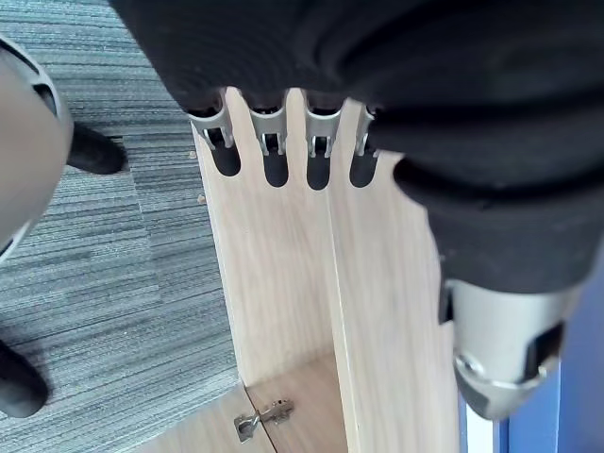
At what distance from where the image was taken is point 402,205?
199mm

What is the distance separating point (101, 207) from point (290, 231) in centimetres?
34.7

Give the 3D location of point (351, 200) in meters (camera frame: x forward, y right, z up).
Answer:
(0.183, 0.026, 0.022)

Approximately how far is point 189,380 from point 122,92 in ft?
1.888

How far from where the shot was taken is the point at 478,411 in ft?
0.230

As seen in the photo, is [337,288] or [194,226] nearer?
[337,288]

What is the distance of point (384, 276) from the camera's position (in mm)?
199

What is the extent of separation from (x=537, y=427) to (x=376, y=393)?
0.404ft

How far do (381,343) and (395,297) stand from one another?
0.111ft

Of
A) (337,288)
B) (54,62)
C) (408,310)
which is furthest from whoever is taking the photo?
(54,62)

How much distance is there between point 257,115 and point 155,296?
55.2 cm

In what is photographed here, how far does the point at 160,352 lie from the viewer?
1.891ft

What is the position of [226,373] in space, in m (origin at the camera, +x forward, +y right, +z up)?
(0.639, -0.189, -0.310)

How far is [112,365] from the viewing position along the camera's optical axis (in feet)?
1.772

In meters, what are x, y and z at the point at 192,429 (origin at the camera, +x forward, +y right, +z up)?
(0.531, -0.218, -0.364)

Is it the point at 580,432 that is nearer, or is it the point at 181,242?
the point at 580,432

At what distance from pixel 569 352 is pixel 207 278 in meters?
0.573

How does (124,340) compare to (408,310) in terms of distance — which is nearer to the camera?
(408,310)

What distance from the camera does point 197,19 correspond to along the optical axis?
1.98 inches

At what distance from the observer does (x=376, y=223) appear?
192 mm

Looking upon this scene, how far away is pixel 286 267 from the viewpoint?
23.86 inches

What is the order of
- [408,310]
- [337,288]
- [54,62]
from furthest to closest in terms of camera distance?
1. [54,62]
2. [408,310]
3. [337,288]

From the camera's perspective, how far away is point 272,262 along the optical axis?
0.592 meters
